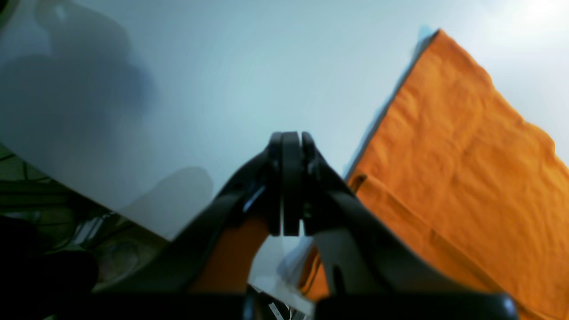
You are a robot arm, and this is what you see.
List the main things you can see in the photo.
Orange cloth, pale tabletop, black gripper, cables
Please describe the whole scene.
A black gripper reaches in from the bottom of the view over a pale tabletop, where a crumpled, partly folded orange cloth lies on the right. Soft shadows fall across the mostly empty left side of the table. Beyond the table's edge at the lower left is a dark area with some cables.
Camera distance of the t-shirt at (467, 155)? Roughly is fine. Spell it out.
Twenty-four centimetres.
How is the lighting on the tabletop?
Bright, with some soft shadows
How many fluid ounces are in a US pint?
16 US fluid ounces
